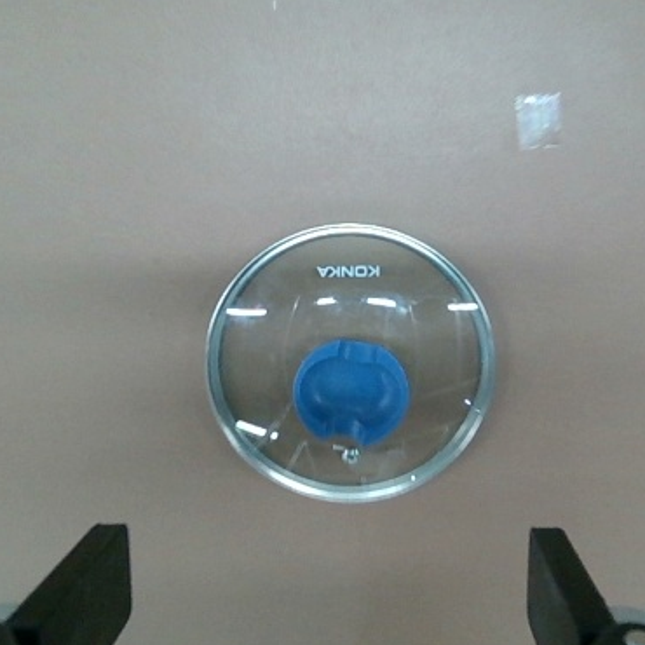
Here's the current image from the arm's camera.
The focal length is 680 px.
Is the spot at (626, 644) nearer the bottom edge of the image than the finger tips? Yes.
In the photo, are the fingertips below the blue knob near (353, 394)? Yes.
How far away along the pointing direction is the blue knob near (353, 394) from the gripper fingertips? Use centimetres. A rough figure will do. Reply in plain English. The blue knob near (353, 394): 20 cm.
